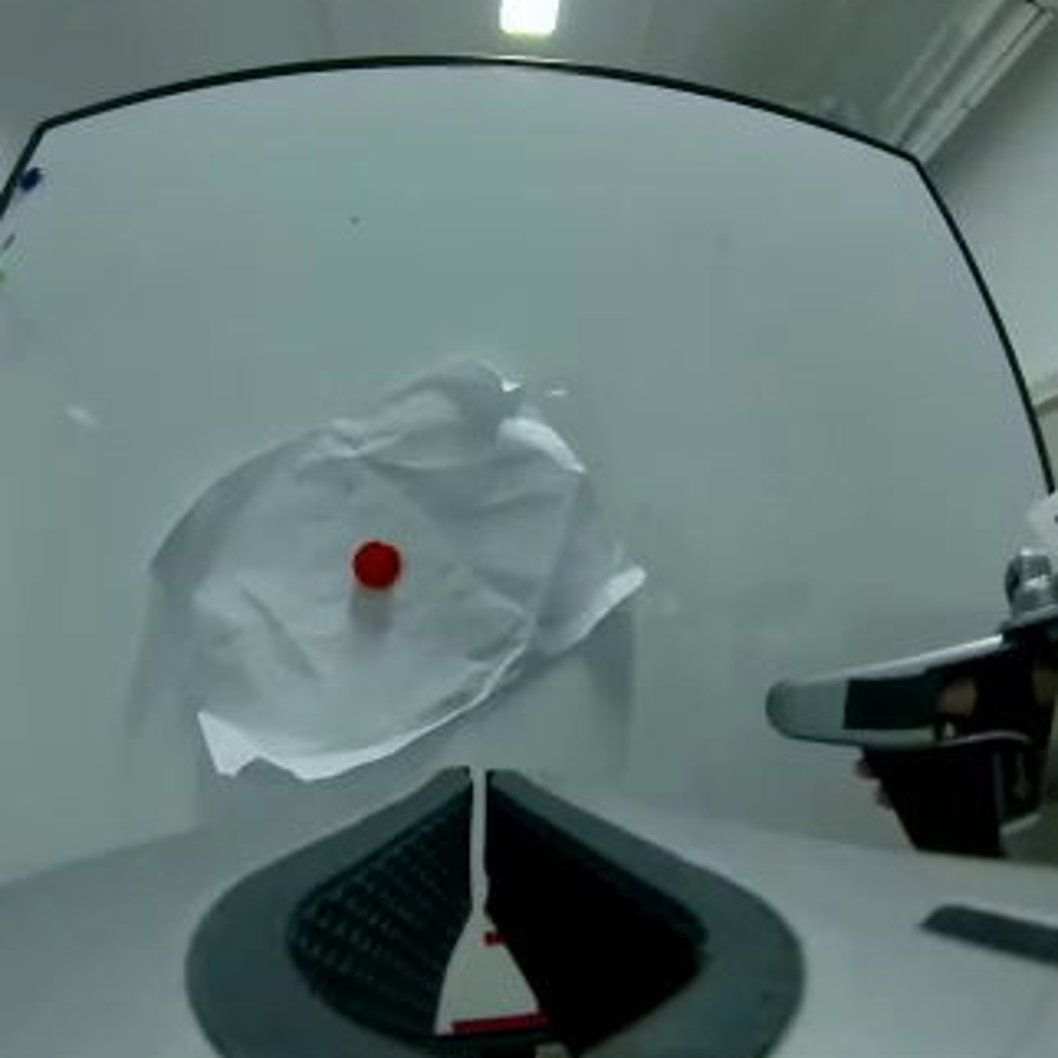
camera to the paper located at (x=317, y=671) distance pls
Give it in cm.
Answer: 29 centimeters
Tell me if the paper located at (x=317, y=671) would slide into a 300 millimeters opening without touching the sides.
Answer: Yes
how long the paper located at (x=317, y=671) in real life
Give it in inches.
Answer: 12 inches
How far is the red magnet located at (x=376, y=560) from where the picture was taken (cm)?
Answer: 31 centimeters
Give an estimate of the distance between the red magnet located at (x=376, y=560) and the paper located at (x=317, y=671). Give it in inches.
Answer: 3 inches
